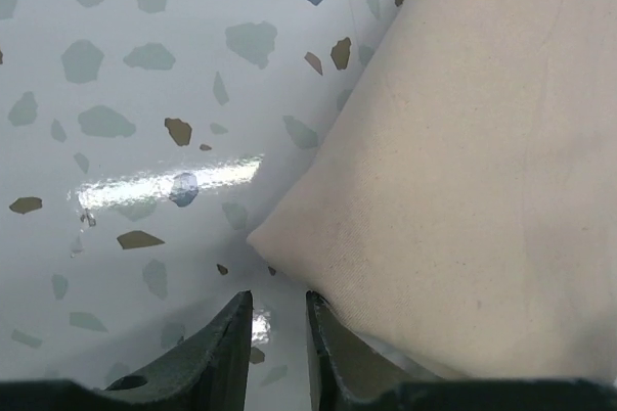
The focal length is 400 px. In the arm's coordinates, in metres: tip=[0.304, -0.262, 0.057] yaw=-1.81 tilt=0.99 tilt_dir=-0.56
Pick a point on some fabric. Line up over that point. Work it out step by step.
Fabric: pixel (453, 215)
Going straight down, the gripper lands at: (241, 291)
Error right in the picture ≈ 0.059 m
Error up in the picture ≈ 0.032 m
Picture right, in the arm's axes = (cos(yaw), sin(yaw)) = (cos(-1.81), sin(-1.81)) = (-0.237, -0.972)
Picture up, in the arm's axes = (-sin(yaw), cos(yaw)) = (0.972, -0.237)
Move = error right × picture right + error up × picture up = 0.059 × (-0.237, -0.972) + 0.032 × (0.972, -0.237) = (0.017, -0.065) m
New position = tip + move = (0.304, -0.262) + (0.017, -0.065) = (0.321, -0.327) m
Distance to move = √(0.017² + (-0.065)²) = 0.067 m
Already lined up (within 0.02 m)? 0.067 ≥ 0.02, so no
